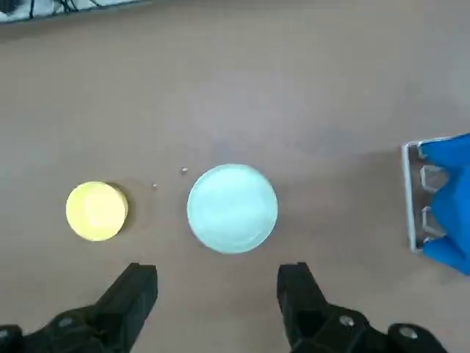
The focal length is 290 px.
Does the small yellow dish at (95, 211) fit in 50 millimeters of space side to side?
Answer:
No
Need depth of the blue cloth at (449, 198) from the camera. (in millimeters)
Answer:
470 millimeters
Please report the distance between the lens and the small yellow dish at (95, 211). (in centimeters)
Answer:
59.8 centimeters
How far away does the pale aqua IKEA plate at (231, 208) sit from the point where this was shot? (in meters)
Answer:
0.598 meters
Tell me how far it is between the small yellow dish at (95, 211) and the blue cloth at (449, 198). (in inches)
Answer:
26.2 inches
